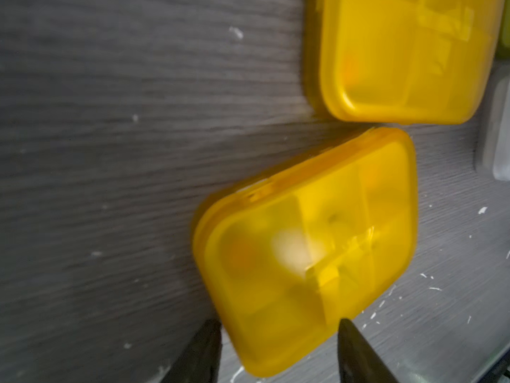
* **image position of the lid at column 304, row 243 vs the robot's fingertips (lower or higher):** higher
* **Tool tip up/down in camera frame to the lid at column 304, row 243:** up
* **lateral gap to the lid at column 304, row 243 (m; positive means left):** -0.010
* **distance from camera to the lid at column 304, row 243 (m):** 0.078
